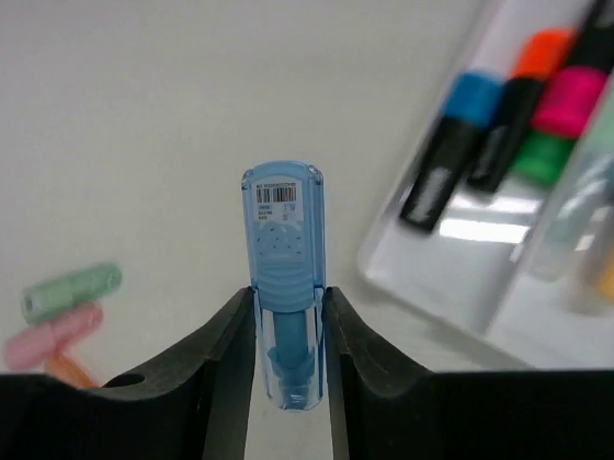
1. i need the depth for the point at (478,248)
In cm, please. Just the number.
25.2
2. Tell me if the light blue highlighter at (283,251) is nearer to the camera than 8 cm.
No.
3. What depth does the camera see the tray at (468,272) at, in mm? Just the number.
251
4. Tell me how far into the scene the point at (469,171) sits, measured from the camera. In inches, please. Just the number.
10.0
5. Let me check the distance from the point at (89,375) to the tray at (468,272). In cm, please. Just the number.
26.4
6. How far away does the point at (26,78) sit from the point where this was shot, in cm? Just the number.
36.5
